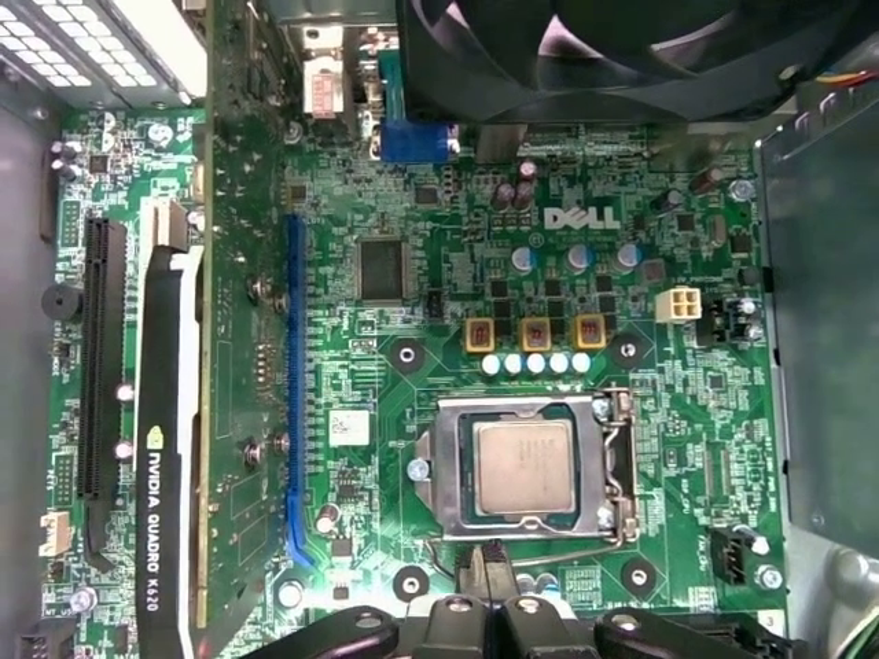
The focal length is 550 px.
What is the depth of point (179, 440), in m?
0.110
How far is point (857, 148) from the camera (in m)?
0.158
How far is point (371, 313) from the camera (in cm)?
18.5
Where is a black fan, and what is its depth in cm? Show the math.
Location: (484, 61)
Endpoints: (404, 61), (831, 61)
Size in the image = 831 - 404 = 427 px
Physical size ~ 9.4 cm
Depth = focal length * physical size / size in the image = 550 * 9.4 / 427 = 12.1 cm
